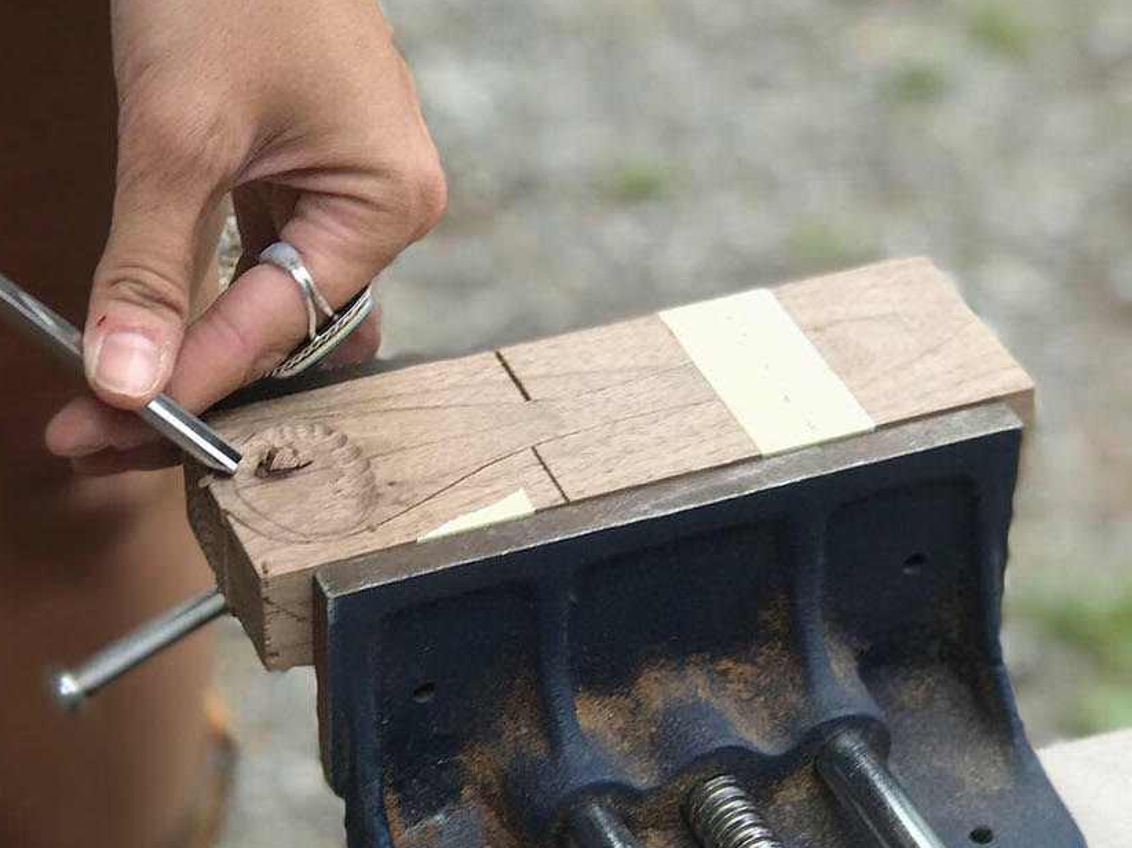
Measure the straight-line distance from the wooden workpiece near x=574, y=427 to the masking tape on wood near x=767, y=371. 5.4 centimetres
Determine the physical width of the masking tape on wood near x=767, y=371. 2.9 centimetres
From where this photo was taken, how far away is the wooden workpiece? 78.2 centimetres
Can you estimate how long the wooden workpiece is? 20.4 centimetres
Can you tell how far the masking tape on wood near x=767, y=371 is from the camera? 79.6 centimetres
